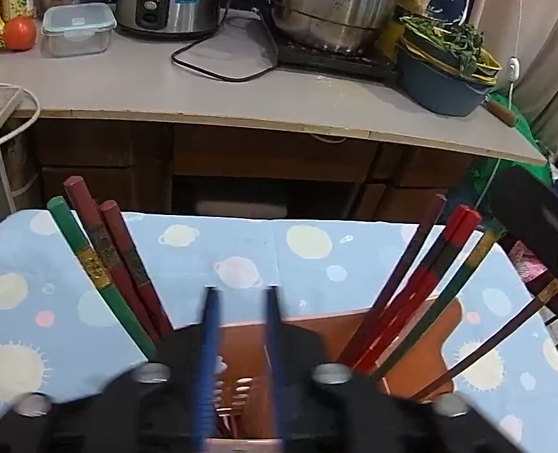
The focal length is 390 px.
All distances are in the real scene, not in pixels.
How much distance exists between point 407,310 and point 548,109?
1.386 metres

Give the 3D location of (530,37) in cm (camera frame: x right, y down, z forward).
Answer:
(83.1, -57.8, 96.4)

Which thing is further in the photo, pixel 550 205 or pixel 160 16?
pixel 160 16

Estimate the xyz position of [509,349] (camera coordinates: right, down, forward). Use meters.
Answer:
(0.269, 0.147, 0.383)

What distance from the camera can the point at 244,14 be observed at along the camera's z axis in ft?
3.290

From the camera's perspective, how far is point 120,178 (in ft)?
2.467

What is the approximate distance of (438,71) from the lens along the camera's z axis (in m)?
0.689

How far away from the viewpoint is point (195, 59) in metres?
0.702

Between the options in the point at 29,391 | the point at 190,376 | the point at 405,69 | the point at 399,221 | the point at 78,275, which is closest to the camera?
the point at 190,376

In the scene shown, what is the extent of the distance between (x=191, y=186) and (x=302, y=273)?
2.297 feet

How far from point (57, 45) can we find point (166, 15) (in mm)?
233

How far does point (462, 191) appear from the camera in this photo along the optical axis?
0.989m

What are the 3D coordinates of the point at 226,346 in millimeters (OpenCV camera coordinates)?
(-27, 66, 207)

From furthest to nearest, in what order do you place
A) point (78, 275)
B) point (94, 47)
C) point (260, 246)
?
point (94, 47), point (260, 246), point (78, 275)

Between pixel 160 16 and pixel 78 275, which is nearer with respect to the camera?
pixel 78 275

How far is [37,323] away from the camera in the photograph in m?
0.306

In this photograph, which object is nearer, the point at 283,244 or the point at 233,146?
the point at 283,244

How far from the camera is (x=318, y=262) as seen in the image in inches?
17.07

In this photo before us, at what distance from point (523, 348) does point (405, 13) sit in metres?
0.771

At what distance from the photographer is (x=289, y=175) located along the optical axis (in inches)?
31.67

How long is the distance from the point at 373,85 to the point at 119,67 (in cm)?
52.0

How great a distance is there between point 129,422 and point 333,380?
4.3cm

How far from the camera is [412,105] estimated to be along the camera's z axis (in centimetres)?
76.3
